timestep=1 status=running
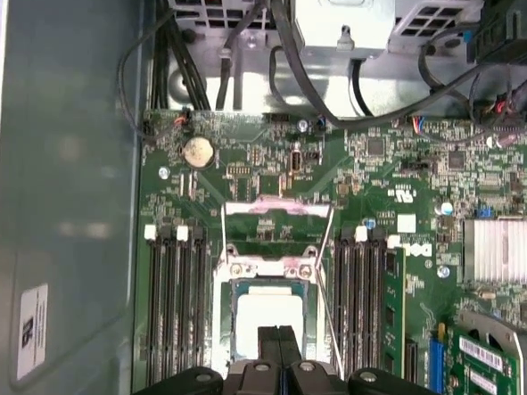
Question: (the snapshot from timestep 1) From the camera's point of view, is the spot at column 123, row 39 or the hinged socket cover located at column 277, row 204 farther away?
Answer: The hinged socket cover located at column 277, row 204 is deeper.

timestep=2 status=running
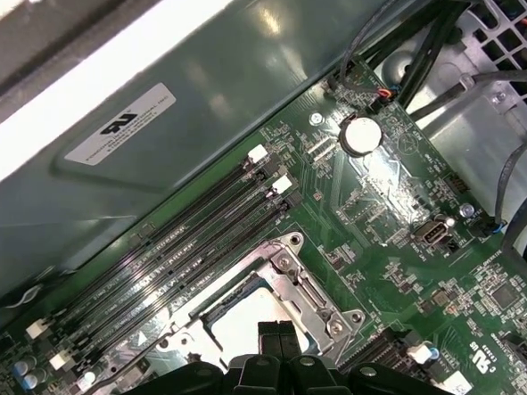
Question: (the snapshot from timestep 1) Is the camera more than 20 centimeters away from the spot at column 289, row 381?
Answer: no

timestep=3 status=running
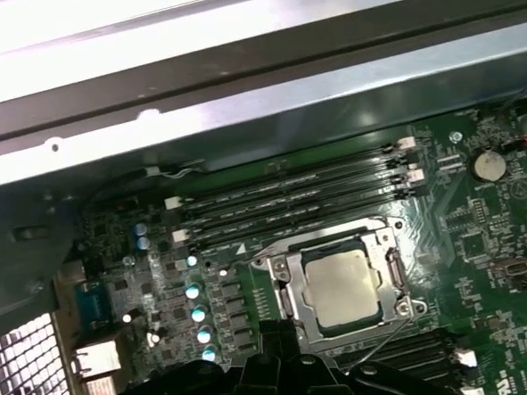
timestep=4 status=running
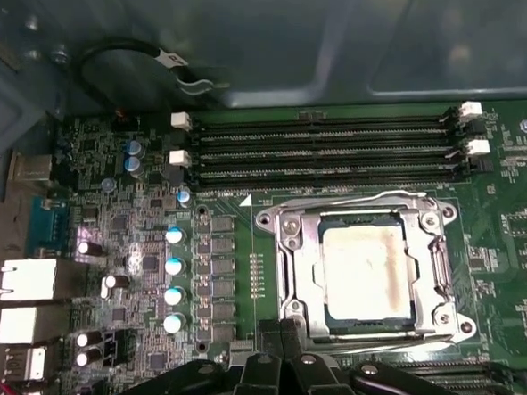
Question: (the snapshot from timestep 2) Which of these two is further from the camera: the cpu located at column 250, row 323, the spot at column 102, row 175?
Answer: The cpu located at column 250, row 323 is further away.

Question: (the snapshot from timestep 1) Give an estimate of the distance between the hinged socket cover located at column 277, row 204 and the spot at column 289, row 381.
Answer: Around 14.2 centimeters, point to point.

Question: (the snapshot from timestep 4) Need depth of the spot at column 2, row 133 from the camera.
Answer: Approximately 13.1 centimeters.

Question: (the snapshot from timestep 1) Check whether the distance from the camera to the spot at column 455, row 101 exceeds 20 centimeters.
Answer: yes

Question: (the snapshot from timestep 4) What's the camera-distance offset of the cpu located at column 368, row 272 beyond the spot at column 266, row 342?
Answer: The cpu located at column 368, row 272 is 3.2 centimeters farther back.

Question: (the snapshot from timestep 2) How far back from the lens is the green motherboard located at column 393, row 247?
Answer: Maybe 20.2 centimeters.

